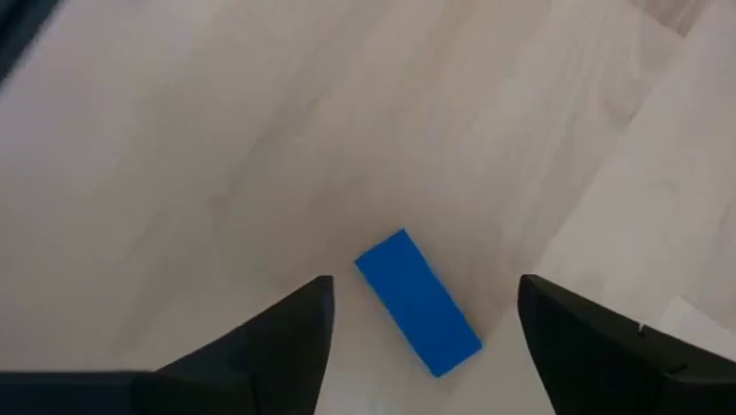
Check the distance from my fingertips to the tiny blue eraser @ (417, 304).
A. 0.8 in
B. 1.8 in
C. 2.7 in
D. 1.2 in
A
